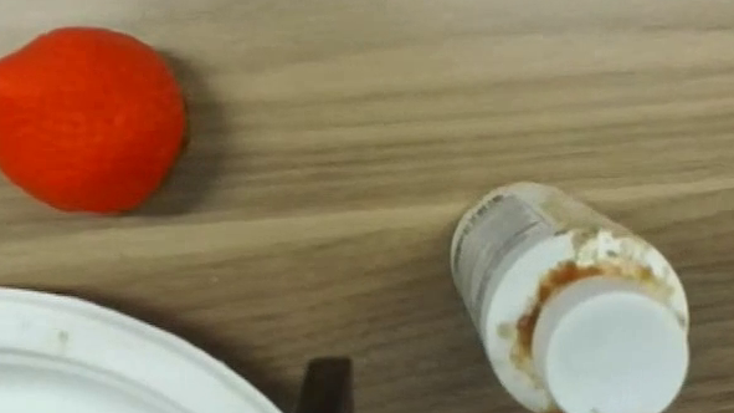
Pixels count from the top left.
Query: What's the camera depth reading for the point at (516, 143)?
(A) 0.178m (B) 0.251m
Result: (B) 0.251m
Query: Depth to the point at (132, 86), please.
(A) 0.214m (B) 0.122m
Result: (A) 0.214m
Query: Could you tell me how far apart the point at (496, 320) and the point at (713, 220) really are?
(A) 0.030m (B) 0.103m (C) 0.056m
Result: (B) 0.103m
